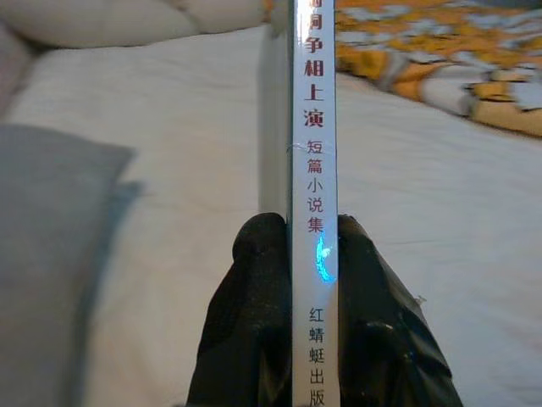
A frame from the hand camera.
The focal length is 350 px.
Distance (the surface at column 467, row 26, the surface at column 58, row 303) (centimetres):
129.7
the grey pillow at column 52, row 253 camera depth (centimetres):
25.5
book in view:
True.
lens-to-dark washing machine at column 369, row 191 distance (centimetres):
Dark washing machine not visible.
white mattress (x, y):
column 185, row 153
